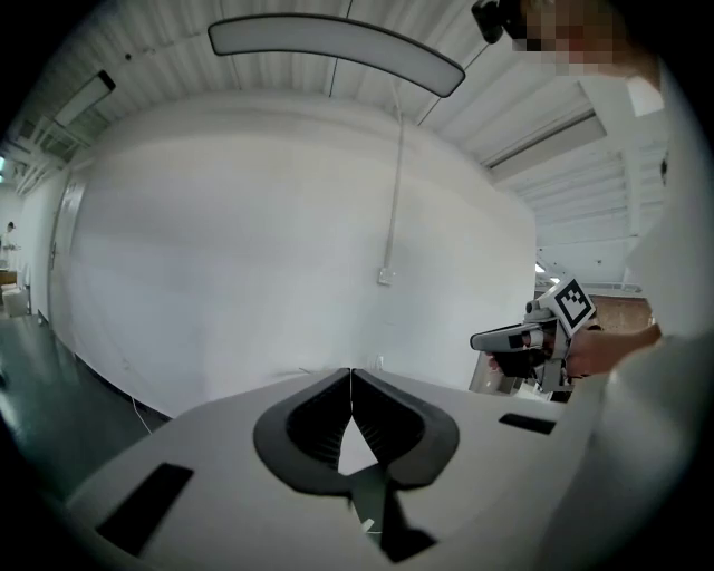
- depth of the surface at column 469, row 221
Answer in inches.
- Looks like 44.9 in.
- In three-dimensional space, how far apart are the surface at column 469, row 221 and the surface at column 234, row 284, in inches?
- Estimated: 65.1 in.
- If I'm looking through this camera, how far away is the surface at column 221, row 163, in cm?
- About 71.6 cm.
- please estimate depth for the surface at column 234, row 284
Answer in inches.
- Maybe 30.5 in.
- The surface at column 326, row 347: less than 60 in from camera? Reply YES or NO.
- YES.
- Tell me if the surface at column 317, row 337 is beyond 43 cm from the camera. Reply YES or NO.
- YES.
